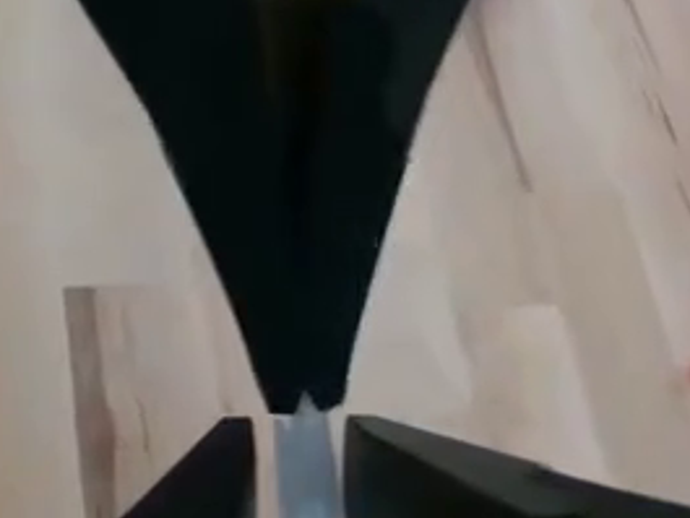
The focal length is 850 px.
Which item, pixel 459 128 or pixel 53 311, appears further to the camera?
pixel 459 128

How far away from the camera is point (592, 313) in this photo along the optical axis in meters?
0.32

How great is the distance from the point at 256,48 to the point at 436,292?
0.22 metres

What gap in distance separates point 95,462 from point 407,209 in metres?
0.14

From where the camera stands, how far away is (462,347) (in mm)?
296

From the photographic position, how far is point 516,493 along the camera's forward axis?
75 millimetres

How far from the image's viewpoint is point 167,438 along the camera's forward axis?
0.800ft

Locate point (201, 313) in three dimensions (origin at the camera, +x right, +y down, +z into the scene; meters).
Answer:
(-0.046, 0.017, 0.265)

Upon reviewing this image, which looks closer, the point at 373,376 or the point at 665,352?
the point at 373,376

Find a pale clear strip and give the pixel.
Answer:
(303,480)

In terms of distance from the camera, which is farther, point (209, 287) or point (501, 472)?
point (209, 287)

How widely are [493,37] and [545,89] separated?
1.19 inches

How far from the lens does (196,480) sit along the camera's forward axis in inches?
3.18

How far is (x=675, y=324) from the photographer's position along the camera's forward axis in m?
0.34

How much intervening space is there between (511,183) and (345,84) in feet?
0.83

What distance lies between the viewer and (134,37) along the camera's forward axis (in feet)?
0.26

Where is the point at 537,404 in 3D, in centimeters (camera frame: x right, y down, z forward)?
(6.4, 5.0, 29.8)

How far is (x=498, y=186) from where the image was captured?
33.3cm
